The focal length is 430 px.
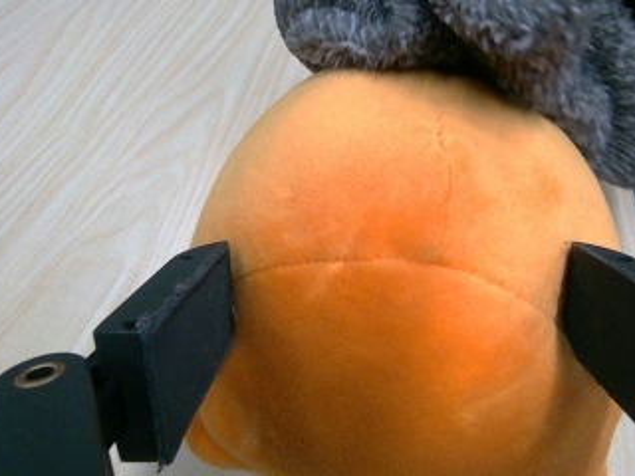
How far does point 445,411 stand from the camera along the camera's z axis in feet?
0.257

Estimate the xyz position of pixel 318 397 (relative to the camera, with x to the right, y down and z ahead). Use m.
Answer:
(0.000, 0.031, 0.084)

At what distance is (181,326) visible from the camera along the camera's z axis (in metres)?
0.070

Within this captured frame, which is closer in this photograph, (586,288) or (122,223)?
(586,288)

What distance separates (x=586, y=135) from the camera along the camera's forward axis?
0.397 feet

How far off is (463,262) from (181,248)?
0.476 feet

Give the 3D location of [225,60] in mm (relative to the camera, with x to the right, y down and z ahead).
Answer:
(-59, -115, 285)

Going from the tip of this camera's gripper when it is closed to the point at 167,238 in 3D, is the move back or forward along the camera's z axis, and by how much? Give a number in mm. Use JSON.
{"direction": "forward", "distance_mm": 88}

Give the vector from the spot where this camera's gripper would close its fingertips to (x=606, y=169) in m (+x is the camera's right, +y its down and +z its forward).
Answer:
(0.082, -0.032, 0.032)

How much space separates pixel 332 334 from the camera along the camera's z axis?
8.3 cm

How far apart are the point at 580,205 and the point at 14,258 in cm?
21.6

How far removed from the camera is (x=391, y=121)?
0.294 feet

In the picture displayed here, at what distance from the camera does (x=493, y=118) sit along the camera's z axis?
9.1 cm

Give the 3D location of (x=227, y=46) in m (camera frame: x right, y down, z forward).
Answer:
(-0.060, -0.128, 0.294)

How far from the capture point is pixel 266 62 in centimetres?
28.2

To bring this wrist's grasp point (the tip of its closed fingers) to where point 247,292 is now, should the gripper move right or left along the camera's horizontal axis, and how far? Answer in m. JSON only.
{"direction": "left", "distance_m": 0.035}

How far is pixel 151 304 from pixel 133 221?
15.2cm

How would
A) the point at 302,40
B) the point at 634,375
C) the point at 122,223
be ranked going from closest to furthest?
the point at 634,375, the point at 302,40, the point at 122,223

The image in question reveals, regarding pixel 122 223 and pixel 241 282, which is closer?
pixel 241 282

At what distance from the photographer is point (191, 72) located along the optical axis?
0.909 ft

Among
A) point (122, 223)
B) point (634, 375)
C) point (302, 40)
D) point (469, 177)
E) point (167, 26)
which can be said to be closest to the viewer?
point (634, 375)

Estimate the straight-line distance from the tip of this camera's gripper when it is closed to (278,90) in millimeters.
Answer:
186

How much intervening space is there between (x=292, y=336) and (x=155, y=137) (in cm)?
18.9

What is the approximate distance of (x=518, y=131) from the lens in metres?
0.092

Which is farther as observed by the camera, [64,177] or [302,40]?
[64,177]

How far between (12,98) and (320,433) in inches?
10.95

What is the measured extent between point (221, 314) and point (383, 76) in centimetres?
6.5
